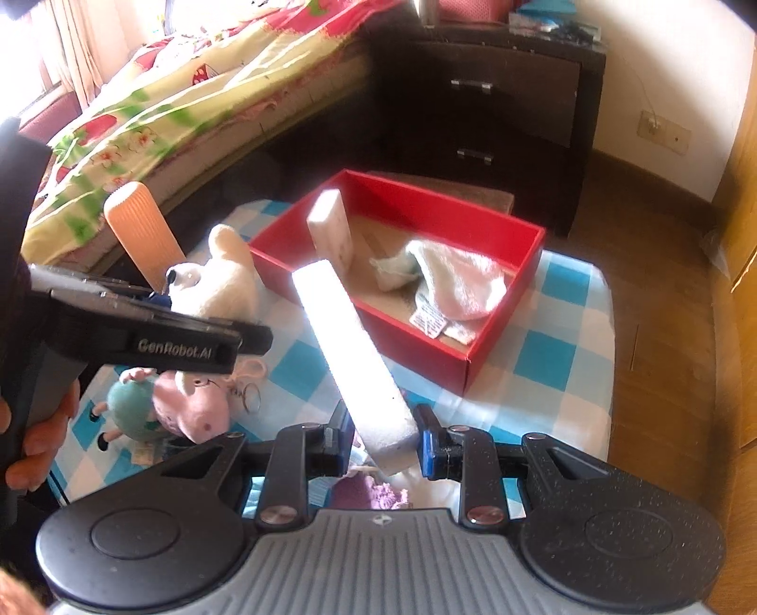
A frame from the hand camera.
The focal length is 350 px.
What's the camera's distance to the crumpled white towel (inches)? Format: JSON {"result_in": 12.7}
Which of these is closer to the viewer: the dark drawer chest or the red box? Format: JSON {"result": "red box"}
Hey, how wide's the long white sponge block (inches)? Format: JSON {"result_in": 0.7}
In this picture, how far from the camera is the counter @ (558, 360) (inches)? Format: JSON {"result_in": 12.2}
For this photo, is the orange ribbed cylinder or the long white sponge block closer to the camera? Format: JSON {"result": "long white sponge block"}
